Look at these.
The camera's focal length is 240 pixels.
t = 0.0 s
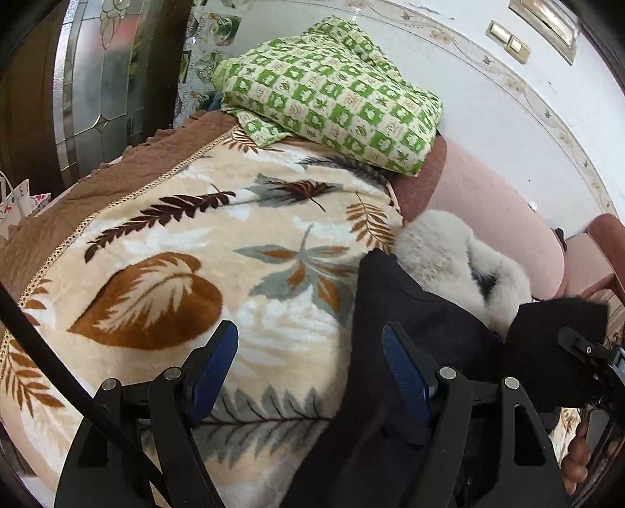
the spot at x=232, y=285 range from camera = 23 cm
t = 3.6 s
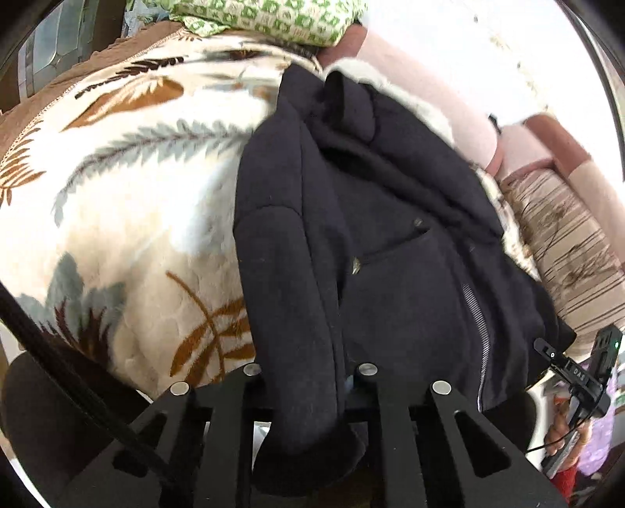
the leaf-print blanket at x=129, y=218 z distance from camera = 14 cm
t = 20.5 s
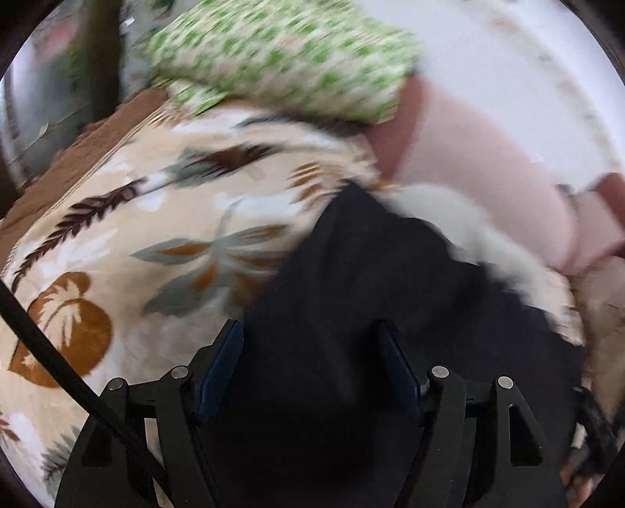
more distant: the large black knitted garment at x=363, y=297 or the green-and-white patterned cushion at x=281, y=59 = the green-and-white patterned cushion
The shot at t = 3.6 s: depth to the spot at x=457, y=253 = 27 cm
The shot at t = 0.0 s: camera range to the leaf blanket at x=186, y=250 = 25 cm
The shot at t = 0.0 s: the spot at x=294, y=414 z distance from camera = 17 cm
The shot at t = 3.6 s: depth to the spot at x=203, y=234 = 16 cm
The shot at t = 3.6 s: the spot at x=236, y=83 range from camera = 29 cm
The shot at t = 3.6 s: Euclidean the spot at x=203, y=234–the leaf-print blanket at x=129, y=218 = 6 cm
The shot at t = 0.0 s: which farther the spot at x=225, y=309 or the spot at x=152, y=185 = the spot at x=152, y=185
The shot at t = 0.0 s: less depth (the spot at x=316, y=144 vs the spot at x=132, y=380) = the spot at x=132, y=380
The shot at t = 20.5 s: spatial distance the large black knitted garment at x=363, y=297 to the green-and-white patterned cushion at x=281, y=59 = 36 cm
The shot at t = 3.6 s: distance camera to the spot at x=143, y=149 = 16 cm
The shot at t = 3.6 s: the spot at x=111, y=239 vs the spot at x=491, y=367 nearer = the spot at x=111, y=239
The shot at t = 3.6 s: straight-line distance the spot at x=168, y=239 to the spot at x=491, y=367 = 34 cm
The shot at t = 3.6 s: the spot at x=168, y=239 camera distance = 15 cm
